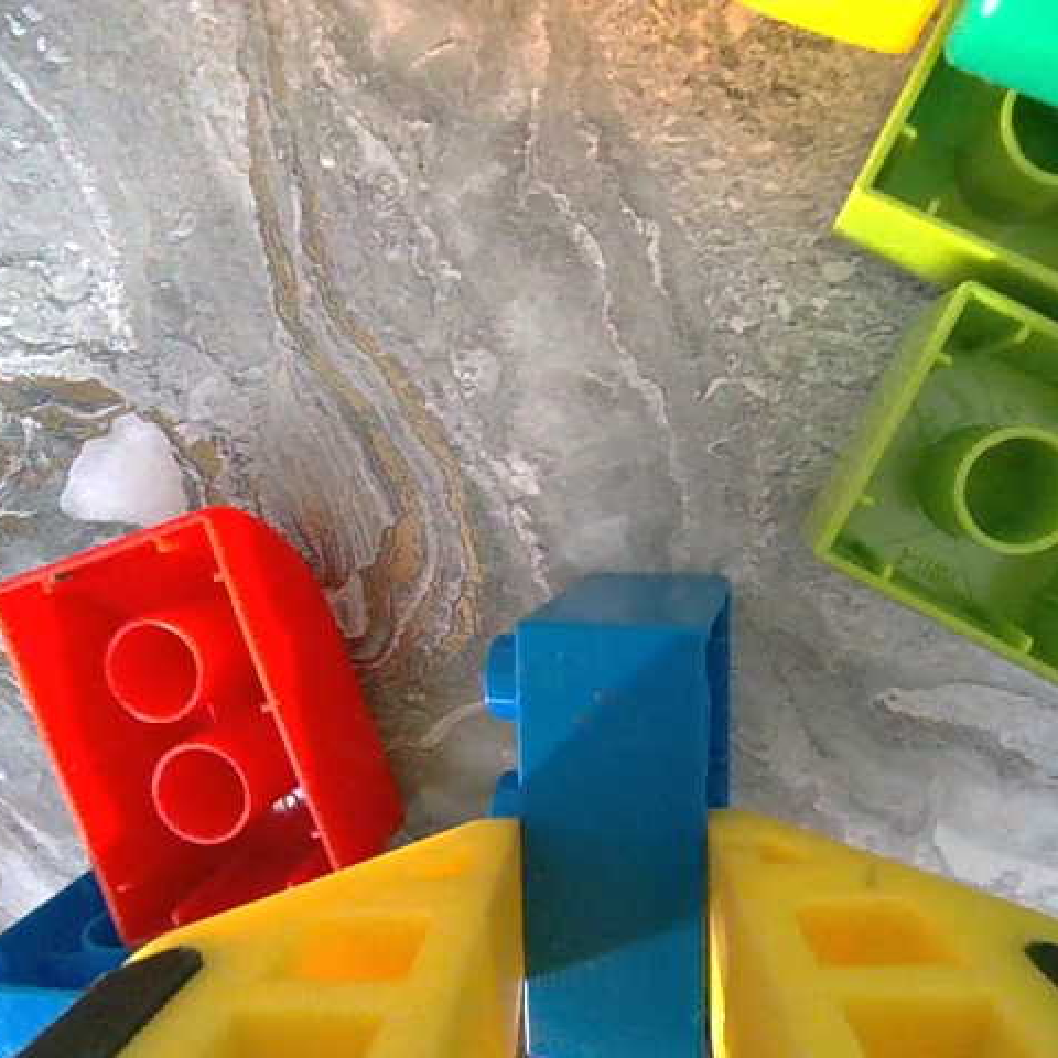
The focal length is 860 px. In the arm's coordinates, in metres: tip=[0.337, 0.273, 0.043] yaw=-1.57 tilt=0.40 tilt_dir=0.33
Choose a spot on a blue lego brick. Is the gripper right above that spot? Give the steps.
Blue lego brick: pixel (622, 730)
Going straight down, the gripper lands at: (614, 855)
Offset right in the image ≈ 0.002 m
Offset up in the image ≈ 0.017 m
Image right, in the arm's axes = (cos(yaw), sin(yaw)) = (cos(-1.57), sin(-1.57)) = (0.001, -1.000)
Image up, in the arm's axes = (-sin(yaw), cos(yaw)) = (1.000, 0.001)
Move = offset right * image right + offset up * image up = 0.002 * (0.001, -1.000) + 0.017 * (1.000, 0.001) = (0.017, -0.002) m
Goal = tip + move = (0.337, 0.273) + (0.017, -0.002) = (0.354, 0.271) m
Length of the move = sqrt(0.017^2 + (-0.002)^2) = 0.017 m
Lined up (within 0.02 m)? 0.017 < 0.02, so yes
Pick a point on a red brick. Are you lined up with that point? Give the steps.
Red brick: pixel (186, 706)
Going straight down, the gripper lands at: (614, 855)
Offset right in the image ≈ -0.052 m
Offset up in the image ≈ 0.015 m
Image right, in the arm's axes = (cos(yaw), sin(yaw)) = (cos(-1.57), sin(-1.57)) = (0.001, -1.000)
Image up, in the arm's axes = (-sin(yaw), cos(yaw)) = (1.000, 0.001)
Move = offset right * image right + offset up * image up = -0.052 * (0.001, -1.000) + 0.015 * (1.000, 0.001) = (0.015, 0.052) m
Goal = tip + move = (0.337, 0.273) + (0.015, 0.052) = (0.352, 0.325) m
Length of the move = sqrt(0.015^2 + 0.052^2) = 0.054 m
Lined up (within 0.02 m)? 0.054 >= 0.02, so no
